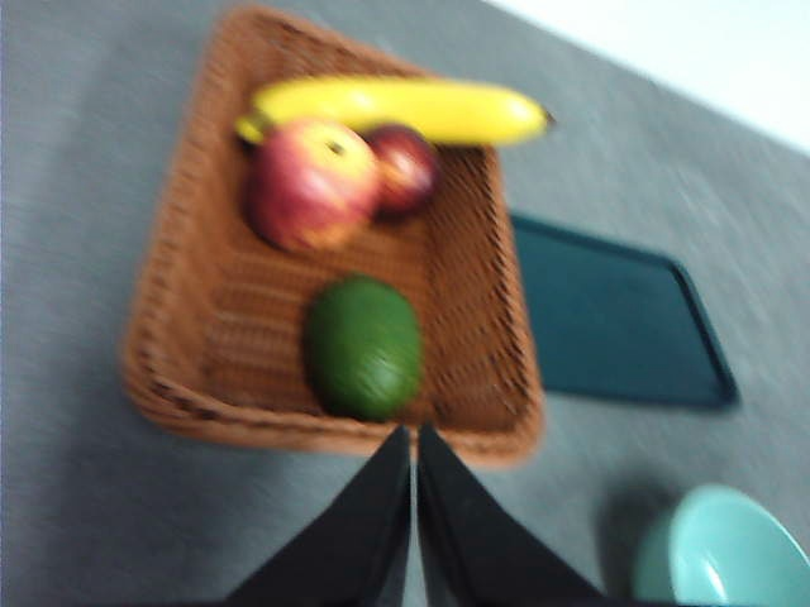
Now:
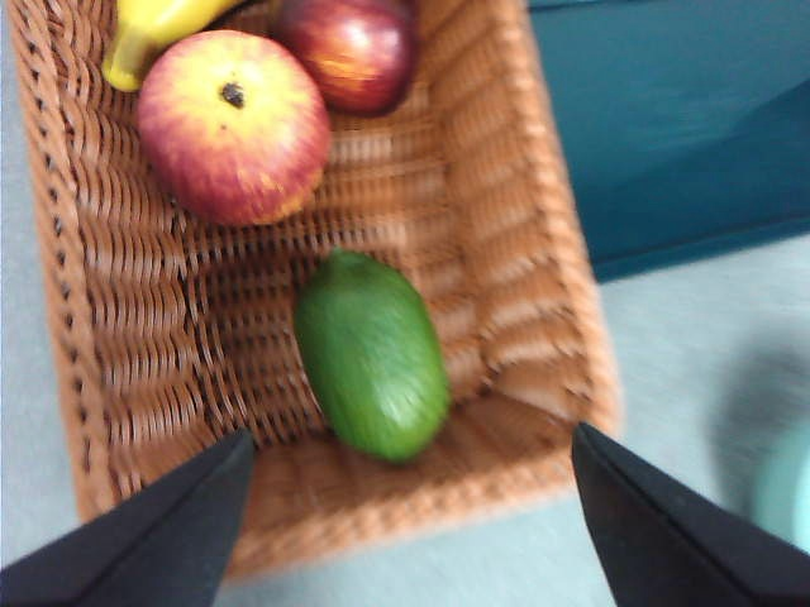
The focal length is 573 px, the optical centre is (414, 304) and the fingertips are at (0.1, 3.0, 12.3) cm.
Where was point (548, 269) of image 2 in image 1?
[501, 328]
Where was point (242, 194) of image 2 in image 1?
[316, 201]
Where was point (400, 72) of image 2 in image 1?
[425, 196]
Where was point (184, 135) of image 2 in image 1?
[297, 155]
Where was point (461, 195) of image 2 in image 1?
[438, 289]
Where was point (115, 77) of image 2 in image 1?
[245, 131]
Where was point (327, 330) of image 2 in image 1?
[349, 301]
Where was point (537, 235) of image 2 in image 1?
[495, 308]
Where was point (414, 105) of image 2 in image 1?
[416, 235]
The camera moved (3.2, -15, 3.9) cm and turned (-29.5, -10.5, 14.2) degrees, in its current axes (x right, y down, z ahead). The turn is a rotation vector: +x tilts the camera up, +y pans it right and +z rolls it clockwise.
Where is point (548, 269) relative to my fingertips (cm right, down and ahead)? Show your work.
Same point in image 1: (501, 328)
Lens distortion: small
With the camera's turn undone = (501, 328) rotated by (29.5, 10.5, -14.2) degrees = (596, -37)
Parallax in y = -37 − 269 = -306 px
Pixels from centre = -37 − 304 = -341 px
Depth = (focal length × move down − pixels from centre × move ahead) / parallax = (573 × (-15) − (-341) × 3.9) / (-306) = (-8595 − (-1329.9)) / (-306) = -7265.1 / (-306) = 23.7 cm
Right of the camera = (x − centre x) × depth / focal length = (548 − 414) × 23.7 / 573 = 5.5 cm
Down from the camera = (y − centre y) × depth / focal length = (269 − 304) × 23.7 / 573 = -1.4 cm
From the fingertips = (right, down, depth) − fingertips = (5.5, -1.4, 23.7) − (0.1, 3.0, 12.3) = (5.4, -4.4, 11.4) cm
Between the fingers? no
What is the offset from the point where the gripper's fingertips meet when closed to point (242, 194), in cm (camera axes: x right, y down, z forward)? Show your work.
Same point in image 1: (316, 201)
Lens distortion: small
With the camera's turn undone = (316, 201) rotated by (29.5, 10.5, -14.2) degrees = (341, -138)
Parallax in y = -138 − 194 = -332 px
Pixels from centre = -138 − 304 = -442 px
Depth = (focal length × move down − pixels from centre × move ahead) / parallax = (573 × (-15) − (-442) × 3.9) / (-332) = (-8595 − (-1723.8)) / (-332) = -6871.2 / (-332) = 20.7 cm
Right of the camera = (x − centre x) × depth / focal length = (242 − 414) × 20.7 / 573 = -6.2 cm
Down from the camera = (y − centre y) × depth / focal length = (194 − 304) × 20.7 / 573 = -4.0 cm
From the fingertips = (right, down, depth) − fingertips = (-6.2, -4.0, 20.7) − (0.1, 3.0, 12.3) = (-6.3, -7.0, 8.4) cm
Between the fingers? no
